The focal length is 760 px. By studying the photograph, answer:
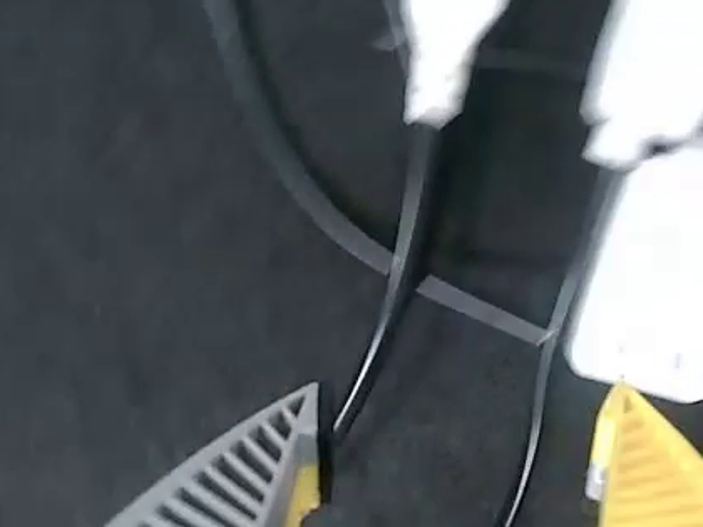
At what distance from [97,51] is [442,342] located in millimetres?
109

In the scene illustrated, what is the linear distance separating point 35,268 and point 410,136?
10.0cm

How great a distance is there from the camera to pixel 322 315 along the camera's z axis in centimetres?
18.7

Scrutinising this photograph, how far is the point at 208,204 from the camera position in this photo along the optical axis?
18.7cm

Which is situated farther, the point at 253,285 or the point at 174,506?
the point at 253,285

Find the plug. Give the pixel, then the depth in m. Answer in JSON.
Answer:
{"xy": [444, 7], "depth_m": 0.163}

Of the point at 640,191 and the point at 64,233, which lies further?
the point at 64,233

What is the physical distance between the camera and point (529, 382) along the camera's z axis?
0.595 ft

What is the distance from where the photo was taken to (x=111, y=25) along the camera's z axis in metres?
0.186

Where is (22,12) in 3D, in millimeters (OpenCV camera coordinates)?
(-79, -60, 189)

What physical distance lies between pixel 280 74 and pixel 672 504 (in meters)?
0.127

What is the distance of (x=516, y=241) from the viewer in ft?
0.586

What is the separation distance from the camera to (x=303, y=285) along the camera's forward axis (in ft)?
0.612

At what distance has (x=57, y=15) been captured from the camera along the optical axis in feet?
0.615

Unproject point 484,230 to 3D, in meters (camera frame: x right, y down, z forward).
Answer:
(0.031, -0.008, 0.179)

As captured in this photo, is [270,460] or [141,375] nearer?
[270,460]

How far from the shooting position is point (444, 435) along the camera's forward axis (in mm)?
186

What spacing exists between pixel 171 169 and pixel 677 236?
11.7 centimetres
